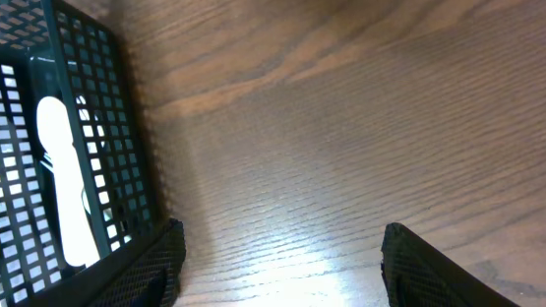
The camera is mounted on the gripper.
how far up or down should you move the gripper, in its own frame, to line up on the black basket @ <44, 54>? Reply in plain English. In the end effector frame, the vertical misalignment between the approach axis and the black basket @ <44, 54> is 1.0cm up.
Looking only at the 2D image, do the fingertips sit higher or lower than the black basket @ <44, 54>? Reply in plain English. In the 2D image, the fingertips appear lower than the black basket @ <44, 54>.
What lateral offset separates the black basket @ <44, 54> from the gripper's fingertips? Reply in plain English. The lateral move that lines the hand up with the black basket @ <44, 54> is 23.0cm left.
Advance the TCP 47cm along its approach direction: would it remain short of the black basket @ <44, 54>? no
